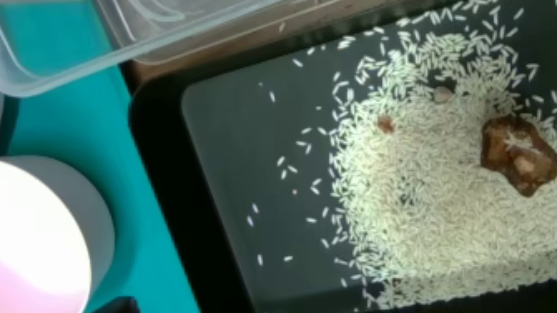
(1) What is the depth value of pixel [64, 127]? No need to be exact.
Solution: Approximately 362 mm
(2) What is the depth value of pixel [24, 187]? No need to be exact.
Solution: Approximately 370 mm
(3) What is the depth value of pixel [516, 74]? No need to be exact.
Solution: Approximately 271 mm
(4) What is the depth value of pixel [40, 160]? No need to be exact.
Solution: Approximately 351 mm
